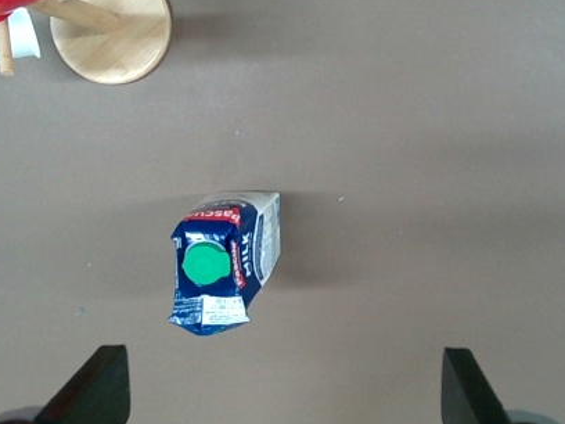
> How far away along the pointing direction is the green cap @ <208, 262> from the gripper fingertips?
23.7 cm
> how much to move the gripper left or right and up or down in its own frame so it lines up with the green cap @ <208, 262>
7.3 cm to the left, then 2.2 cm down
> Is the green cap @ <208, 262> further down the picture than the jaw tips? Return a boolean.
False
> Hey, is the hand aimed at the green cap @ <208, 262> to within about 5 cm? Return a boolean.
False
